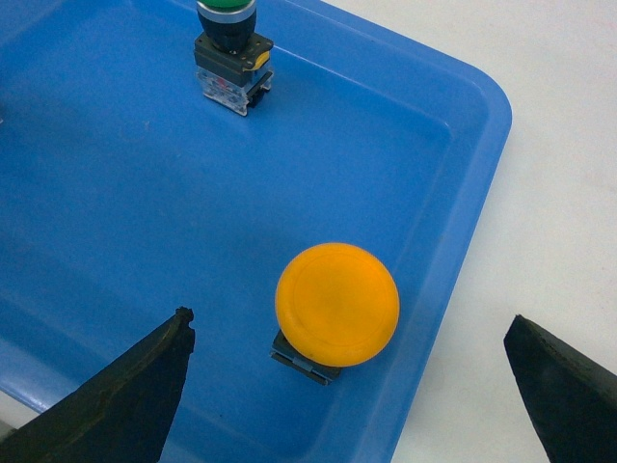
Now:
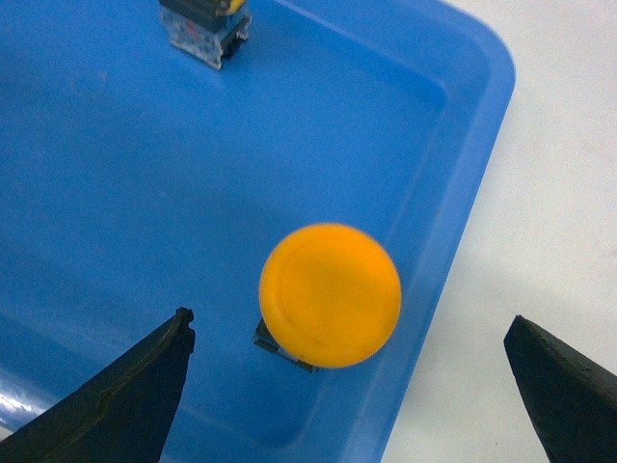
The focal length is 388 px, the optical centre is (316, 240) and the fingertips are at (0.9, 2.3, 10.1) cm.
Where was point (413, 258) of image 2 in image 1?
[417, 282]
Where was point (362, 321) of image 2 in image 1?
[364, 325]
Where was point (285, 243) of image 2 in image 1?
[298, 258]
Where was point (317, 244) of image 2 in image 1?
[325, 259]
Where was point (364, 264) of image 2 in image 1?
[368, 278]
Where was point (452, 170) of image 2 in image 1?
[455, 199]
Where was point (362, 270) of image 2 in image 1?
[366, 282]
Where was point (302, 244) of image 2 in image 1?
[312, 259]
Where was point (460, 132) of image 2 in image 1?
[462, 165]
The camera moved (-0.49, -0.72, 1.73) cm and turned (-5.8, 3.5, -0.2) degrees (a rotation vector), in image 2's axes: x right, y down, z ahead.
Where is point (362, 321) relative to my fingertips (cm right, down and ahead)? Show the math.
In image 1: (364, 325)
Lens distortion: small
Without the rotation = (364, 325) rotated by (5.8, -3.5, 0.2) degrees = (339, 284)
Disparity in y = 284 - 321 = -37 px
Pixels from centre = 284 - 240 = 44 px
Depth = (focal length * move down - pixels from centre * move ahead) / disparity = (388 * (-0.72) - 44 * 1.73) / (-37) = (-279.36 - 76.12) / (-37) = -355.48 / (-37) = 9.6 cm
Right of the camera = (x - centre x) * depth / focal length = (362 - 316) * 9.6 / 388 = 1.1 cm
Down from the camera = (y - centre y) * depth / focal length = (321 - 240) * 9.6 / 388 = 2.0 cm
Offset = (right, down, depth) - fingertips = (1.1, 2.0, 9.6) - (0.9, 2.3, 10.1) = (0.2, -0.3, -0.5) cm
Between the fingers? yes
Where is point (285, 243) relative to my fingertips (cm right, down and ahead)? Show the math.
In image 1: (298, 258)
Lens distortion: small
Without the rotation = (298, 258) rotated by (5.8, -3.5, 0.2) degrees = (274, 219)
Disparity in y = 219 - 243 = -24 px
Pixels from centre = 219 - 240 = -21 px
Depth = (focal length * move down - pixels from centre * move ahead) / disparity = (388 * (-0.72) - (-21) * 1.73) / (-24) = (-279.36 - (-36.33)) / (-24) = -243.03 / (-24) = 10.1 cm
Right of the camera = (x - centre x) * depth / focal length = (285 - 316) * 10.1 / 388 = -0.8 cm
Down from the camera = (y - centre y) * depth / focal length = (243 - 240) * 10.1 / 388 = 0.1 cm
Offset = (right, down, depth) - fingertips = (-0.8, 0.1, 10.1) - (0.9, 2.3, 10.1) = (-1.7, -2.2, 0.0) cm
Between the fingers? no
